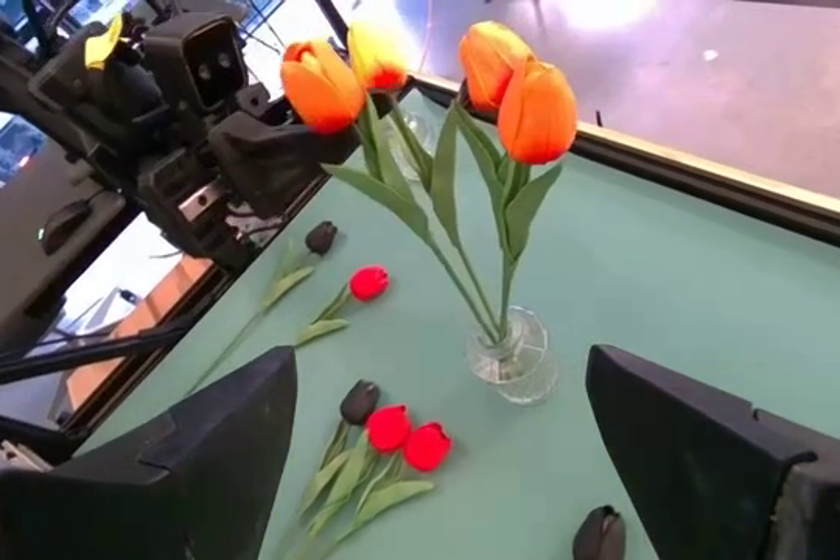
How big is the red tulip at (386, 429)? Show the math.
True size ≈ 4.2 cm
Edges: (367, 434), (410, 424)
Size in the image = sqrt((410 - 367)^2 + (434 - 424)^2) = 44 px
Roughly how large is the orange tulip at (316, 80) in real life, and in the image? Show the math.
True size ≈ 5.0 cm
Edges: (292, 43), (347, 126)
Size in the image = sqrt((347 - 292)^2 + (126 - 43)^2) = 100 px
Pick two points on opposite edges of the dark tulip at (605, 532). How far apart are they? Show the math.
True size ≈ 3.2 cm
Edges: (577, 532), (624, 532)
Size in the image = 624 - 577 = 47 px
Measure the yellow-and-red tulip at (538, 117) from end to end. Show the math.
True size ≈ 4.0 cm
Edges: (522, 162), (557, 69)
Size in the image = sqrt((557 - 522)^2 + (162 - 69)^2) = 99 px
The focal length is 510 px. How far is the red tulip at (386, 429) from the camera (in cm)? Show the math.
Distance = focal length * true size / size in the image = 510 * 4.2 / 44 = 48.7 cm
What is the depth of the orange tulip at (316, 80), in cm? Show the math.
Distance = focal length * true size / size in the image = 510 * 5.0 / 100 = 25.5 cm
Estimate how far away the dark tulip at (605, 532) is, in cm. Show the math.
Distance = focal length * true size / size in the image = 510 * 3.2 / 47 = 34.7 cm
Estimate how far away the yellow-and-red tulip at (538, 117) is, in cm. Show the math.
Distance = focal length * true size / size in the image = 510 * 4.0 / 99 = 20.6 cm
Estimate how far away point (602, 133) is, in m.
0.569
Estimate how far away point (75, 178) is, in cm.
110.0
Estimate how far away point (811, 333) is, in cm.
38.4
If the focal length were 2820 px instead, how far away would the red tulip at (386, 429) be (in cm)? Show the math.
Distance = focal length * true size / size in the image = 2820 * 4.2 / 44 = 269.2 cm
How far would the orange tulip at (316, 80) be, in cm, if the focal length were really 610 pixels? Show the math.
Distance = focal length * true size / size in the image = 610 * 5.0 / 100 = 30.5 cm
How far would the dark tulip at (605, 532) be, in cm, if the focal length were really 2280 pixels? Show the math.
Distance = focal length * true size / size in the image = 2280 * 3.2 / 47 = 155.2 cm
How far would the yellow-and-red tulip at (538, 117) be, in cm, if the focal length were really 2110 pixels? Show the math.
Distance = focal length * true size / size in the image = 2110 * 4.0 / 99 = 85.3 cm
